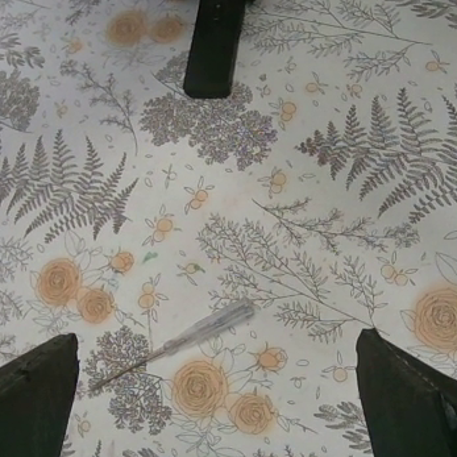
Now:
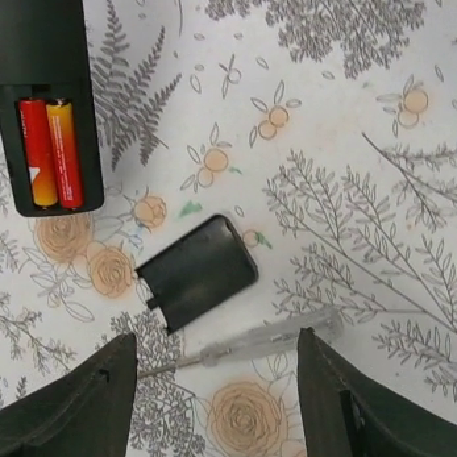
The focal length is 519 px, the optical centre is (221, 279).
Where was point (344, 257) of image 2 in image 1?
[250, 270]
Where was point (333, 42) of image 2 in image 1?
[229, 153]
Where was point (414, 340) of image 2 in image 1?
[298, 312]
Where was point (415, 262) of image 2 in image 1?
[292, 266]
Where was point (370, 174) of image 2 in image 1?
[259, 221]
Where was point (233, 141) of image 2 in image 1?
[175, 212]
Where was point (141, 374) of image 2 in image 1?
[121, 372]
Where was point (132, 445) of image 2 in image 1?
[116, 427]
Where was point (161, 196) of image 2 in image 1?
[129, 251]
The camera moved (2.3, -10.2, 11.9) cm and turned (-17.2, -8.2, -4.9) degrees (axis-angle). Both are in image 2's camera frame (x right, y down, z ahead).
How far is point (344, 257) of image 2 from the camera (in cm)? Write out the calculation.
Match in image 1: (250, 270)
Lens distortion: small
Without the rotation = (250, 270) rotated by (17.2, 8.2, 4.9) degrees = (337, 113)
Disparity in y = 113 − 257 = -144 px
Pixels from centre = 113 − 279 = -166 px
Depth = (focal length × move down − pixels from centre × move ahead) ÷ disparity = (519 × (-10.2) − (-166) × 11.9) ÷ (-144) = (-5293.8 − (-1975.4)) ÷ (-144) = -3318.4 ÷ (-144) = 23.0 cm
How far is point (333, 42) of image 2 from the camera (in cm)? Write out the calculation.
Match in image 1: (229, 153)
Lens distortion: small
Without the rotation = (229, 153) rotated by (17.2, 8.2, 4.9) degrees = (330, -30)
Disparity in y = -30 − 42 = -72 px
Pixels from centre = -30 − 279 = -309 px
Depth = (focal length × move down − pixels from centre × move ahead) ÷ disparity = (519 × (-10.2) − (-309) × 11.9) ÷ (-72) = (-5293.8 − (-3677.1)) ÷ (-72) = -1616.7 ÷ (-72) = 22.5 cm
